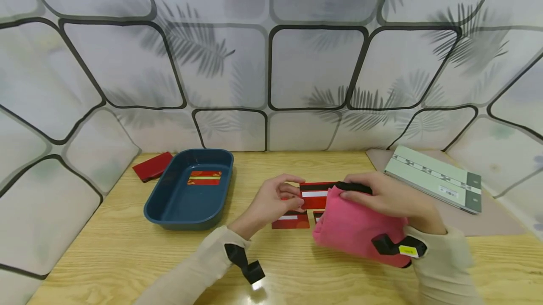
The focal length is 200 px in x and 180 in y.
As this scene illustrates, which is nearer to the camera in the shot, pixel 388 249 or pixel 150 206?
pixel 388 249

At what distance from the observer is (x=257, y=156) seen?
2.091ft

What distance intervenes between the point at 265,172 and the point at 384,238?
34.0 cm

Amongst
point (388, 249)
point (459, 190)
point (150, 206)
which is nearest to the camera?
point (388, 249)

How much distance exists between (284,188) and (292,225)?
0.432ft

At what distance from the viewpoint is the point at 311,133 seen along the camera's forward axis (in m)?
0.576

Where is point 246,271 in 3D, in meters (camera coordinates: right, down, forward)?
(-0.035, 0.192, 0.294)

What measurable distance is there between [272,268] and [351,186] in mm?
231

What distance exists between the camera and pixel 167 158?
1.989ft

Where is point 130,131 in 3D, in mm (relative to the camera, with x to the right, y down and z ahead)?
(-384, -62, 558)

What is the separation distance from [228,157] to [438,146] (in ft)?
2.140

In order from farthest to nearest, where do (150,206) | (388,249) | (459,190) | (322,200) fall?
(459,190) → (150,206) → (322,200) → (388,249)

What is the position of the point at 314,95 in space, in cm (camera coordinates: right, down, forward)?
(10.5, -15.1, 48.7)

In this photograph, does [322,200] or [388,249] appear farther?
[322,200]

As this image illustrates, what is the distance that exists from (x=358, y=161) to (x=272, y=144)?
10.58 inches

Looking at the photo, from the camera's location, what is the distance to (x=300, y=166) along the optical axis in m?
0.609

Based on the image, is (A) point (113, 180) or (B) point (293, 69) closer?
(B) point (293, 69)

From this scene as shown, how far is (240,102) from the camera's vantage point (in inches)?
19.65

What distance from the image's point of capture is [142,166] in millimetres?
570

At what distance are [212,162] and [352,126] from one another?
403mm

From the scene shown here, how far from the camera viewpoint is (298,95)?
48.6 cm

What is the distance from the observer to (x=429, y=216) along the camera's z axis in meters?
0.287

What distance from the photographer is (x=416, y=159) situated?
0.596m
